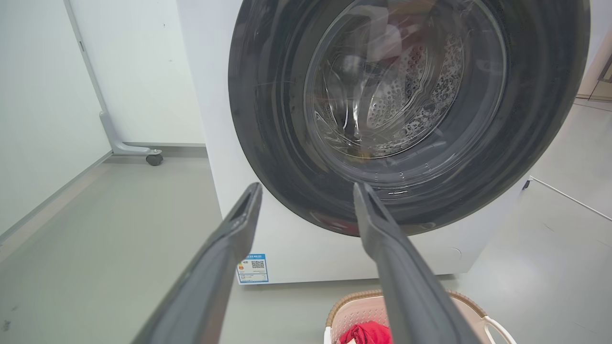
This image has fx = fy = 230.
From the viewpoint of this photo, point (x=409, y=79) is thirty-seven centimetres away.
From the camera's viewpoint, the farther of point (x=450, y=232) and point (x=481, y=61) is point (x=450, y=232).
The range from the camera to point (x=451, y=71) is thirty-five centimetres.
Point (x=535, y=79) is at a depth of thirty-two centimetres.
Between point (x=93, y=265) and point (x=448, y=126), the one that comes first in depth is point (x=448, y=126).
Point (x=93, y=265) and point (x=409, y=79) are seventy-nine centimetres apart.
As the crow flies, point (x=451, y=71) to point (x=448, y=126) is nine centimetres.
